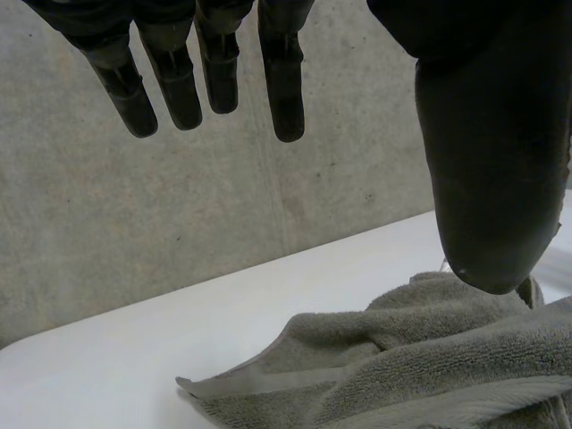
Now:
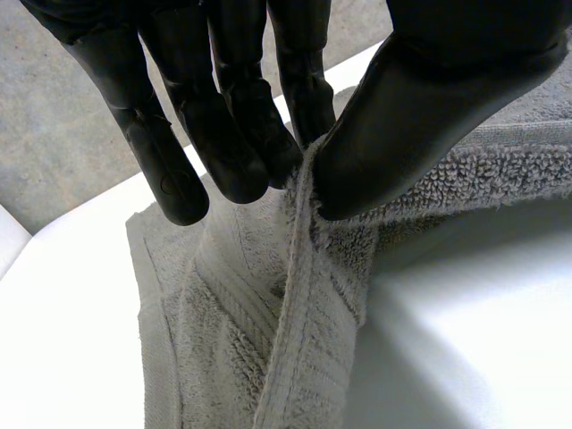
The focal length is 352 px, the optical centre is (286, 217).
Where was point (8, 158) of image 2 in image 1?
[0, 278]
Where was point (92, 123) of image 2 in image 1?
[88, 260]
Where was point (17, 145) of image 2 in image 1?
[13, 268]
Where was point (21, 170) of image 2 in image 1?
[7, 289]
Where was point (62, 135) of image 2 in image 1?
[57, 265]
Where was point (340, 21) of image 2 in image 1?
[329, 212]
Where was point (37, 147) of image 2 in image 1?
[30, 272]
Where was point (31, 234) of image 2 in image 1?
out of view
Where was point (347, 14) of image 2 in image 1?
[335, 207]
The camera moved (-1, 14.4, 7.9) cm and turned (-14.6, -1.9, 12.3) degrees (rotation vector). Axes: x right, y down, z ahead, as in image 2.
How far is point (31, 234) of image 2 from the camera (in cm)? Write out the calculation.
In image 1: out of view, so can't triangulate
Depth ≈ 60.7 cm
